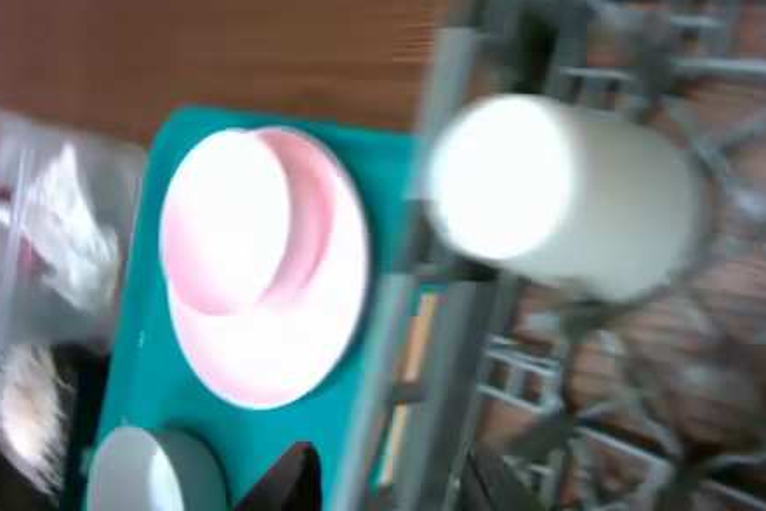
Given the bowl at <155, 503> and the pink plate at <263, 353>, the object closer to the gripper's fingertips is the pink plate.
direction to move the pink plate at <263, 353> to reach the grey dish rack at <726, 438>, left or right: right
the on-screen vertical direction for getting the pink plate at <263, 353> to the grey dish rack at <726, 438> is down
